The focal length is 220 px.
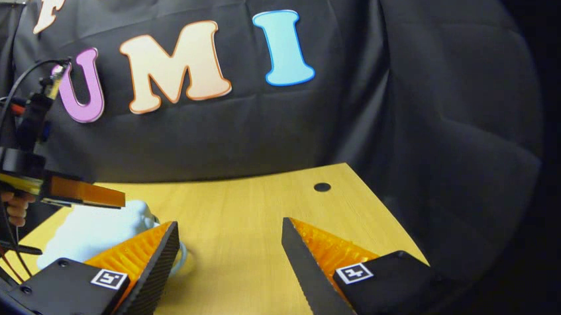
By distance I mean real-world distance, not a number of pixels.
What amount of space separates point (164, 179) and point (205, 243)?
433 mm

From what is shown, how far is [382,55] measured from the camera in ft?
2.372

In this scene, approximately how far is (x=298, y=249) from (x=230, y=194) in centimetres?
62.8

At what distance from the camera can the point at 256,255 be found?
462 millimetres

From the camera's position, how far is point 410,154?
786 millimetres

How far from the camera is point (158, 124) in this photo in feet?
2.210

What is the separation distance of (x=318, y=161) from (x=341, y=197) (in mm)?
243

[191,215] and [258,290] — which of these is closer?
[258,290]

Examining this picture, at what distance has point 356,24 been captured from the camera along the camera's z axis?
661 mm

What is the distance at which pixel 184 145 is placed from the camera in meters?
0.727

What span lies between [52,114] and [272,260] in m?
1.114

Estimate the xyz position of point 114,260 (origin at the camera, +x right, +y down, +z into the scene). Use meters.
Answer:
(-0.082, 0.069, 0.075)

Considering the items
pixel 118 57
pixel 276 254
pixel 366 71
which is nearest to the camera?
pixel 276 254

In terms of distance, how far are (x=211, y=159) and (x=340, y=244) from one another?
0.718 metres

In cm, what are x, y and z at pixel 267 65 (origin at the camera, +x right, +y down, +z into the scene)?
(-3.1, -35.5, 66.8)

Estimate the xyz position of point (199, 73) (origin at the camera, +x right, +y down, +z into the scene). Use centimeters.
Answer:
(-26.7, -32.6, 63.5)

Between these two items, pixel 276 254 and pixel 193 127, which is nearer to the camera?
pixel 276 254

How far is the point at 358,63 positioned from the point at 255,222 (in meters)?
0.743

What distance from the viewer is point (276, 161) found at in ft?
2.684

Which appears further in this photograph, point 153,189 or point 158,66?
point 153,189

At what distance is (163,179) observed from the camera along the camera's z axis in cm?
78.3

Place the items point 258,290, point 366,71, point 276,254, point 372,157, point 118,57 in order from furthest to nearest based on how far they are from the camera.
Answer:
point 372,157, point 366,71, point 118,57, point 276,254, point 258,290

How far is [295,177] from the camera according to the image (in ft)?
2.647
